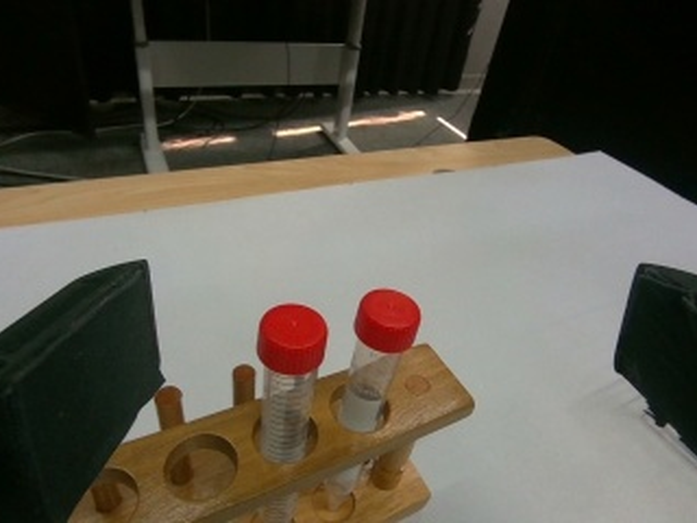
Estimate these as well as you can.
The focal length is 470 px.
**Is a gripper opening of 3 centimetres too small to fit around the red cap seen at (292, 325)? Answer in JSON.**
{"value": false}

**Taking the red cap seen at (292, 325) as the starting point, is the wooden tube rack seen at (238, 482) up or down in the frame? Answer in JSON.**
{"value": "down"}

**left or right: which way must the wooden tube rack seen at (238, 482) shift to be centred horizontally in the frame? Answer in JSON.**
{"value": "right"}

